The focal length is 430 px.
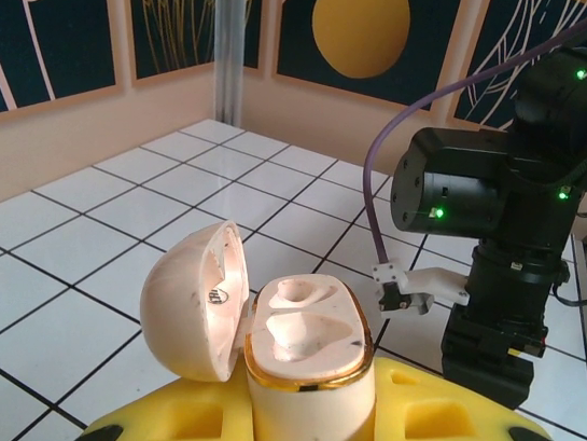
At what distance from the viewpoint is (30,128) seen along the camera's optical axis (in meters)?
0.557

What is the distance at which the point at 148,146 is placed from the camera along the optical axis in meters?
0.746

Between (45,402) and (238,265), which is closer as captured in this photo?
(238,265)

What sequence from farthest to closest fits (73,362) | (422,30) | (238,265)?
(422,30) → (73,362) → (238,265)

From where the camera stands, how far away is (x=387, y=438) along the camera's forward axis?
6.3cm

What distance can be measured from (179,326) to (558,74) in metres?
0.286

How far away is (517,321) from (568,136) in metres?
0.135

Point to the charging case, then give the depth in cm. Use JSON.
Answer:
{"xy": [306, 342], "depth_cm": 7.7}

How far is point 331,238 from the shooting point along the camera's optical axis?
1.865 feet

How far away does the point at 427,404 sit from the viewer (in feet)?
0.234

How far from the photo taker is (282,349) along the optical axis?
74 millimetres

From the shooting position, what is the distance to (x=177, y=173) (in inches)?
26.67

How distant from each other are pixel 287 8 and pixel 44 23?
415 mm

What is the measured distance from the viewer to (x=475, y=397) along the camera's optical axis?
0.232 feet

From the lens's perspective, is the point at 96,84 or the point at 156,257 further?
the point at 96,84

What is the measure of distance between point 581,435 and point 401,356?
0.530 ft

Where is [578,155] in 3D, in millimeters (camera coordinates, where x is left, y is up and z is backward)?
(-170, 38, -248)

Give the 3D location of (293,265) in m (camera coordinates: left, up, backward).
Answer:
(0.000, -0.054, -0.510)
